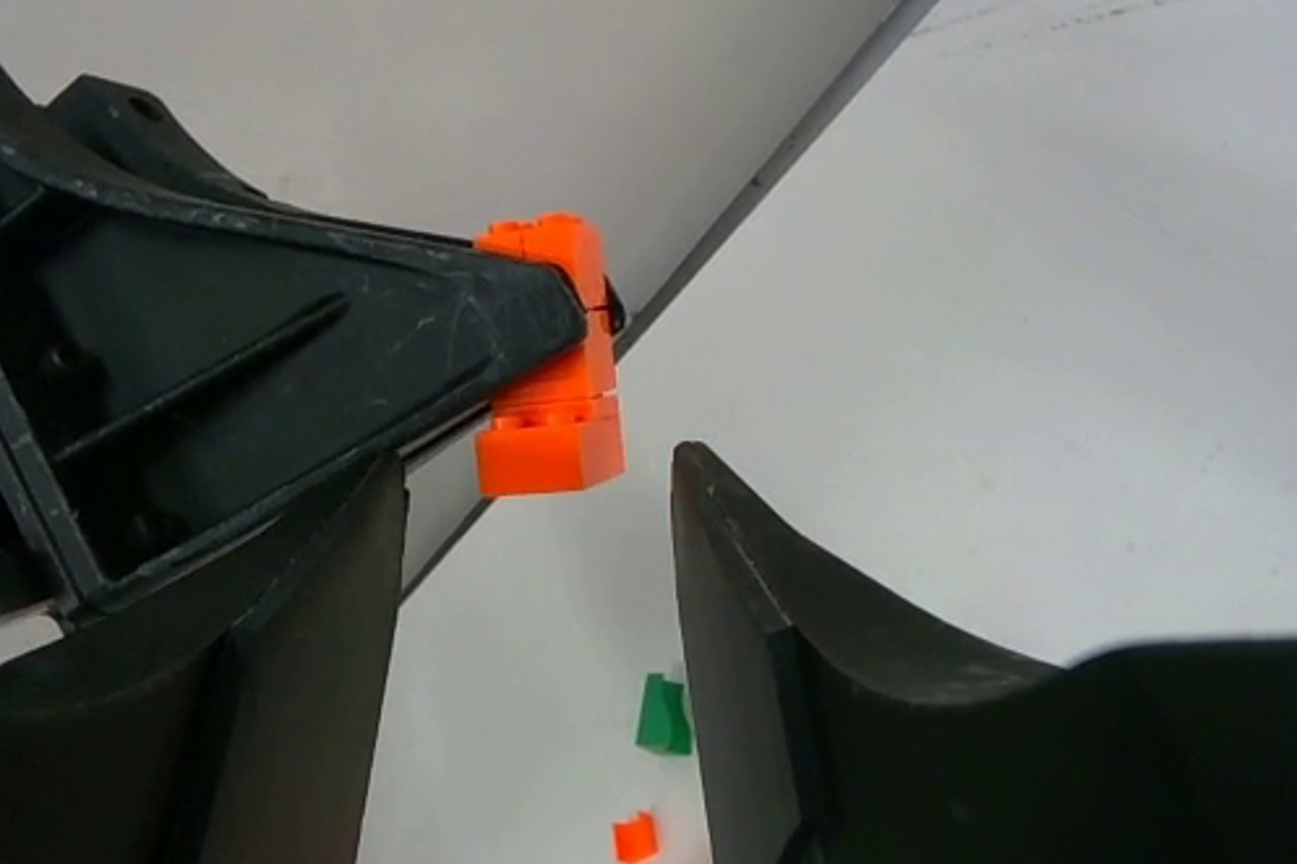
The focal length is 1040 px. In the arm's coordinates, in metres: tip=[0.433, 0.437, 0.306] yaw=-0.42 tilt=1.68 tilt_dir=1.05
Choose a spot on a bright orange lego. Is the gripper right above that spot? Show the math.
Bright orange lego: at (554, 437)
Where the gripper would land: (537, 466)
Error right in the picture ≈ 0.005 m
Error up in the picture ≈ 0.001 m
Picture right, in the arm's axes = (cos(yaw), sin(yaw)) = (cos(-0.42), sin(-0.42)) = (0.913, -0.408)
Picture up, in the arm's axes = (-sin(yaw), cos(yaw)) = (0.408, 0.913)
Move = error right × picture right + error up × picture up = 0.005 × (0.913, -0.408) + 0.001 × (0.408, 0.913) = (0.005, -0.001) m
Target = tip + move = (0.433, 0.437) + (0.005, -0.001) = (0.438, 0.436) m
Distance to move = √(0.005² + (-0.001)²) = 0.005 m
Lined up (within 0.02 m)? 0.005 < 0.02, so yes
